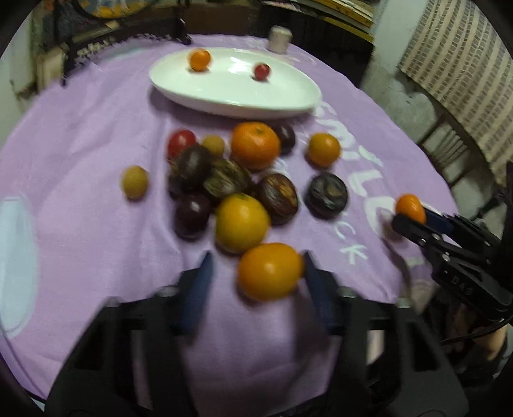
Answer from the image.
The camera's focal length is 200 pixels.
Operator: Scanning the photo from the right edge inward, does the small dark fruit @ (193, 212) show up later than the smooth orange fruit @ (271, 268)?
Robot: yes
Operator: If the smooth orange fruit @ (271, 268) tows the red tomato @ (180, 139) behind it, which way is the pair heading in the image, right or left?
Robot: right
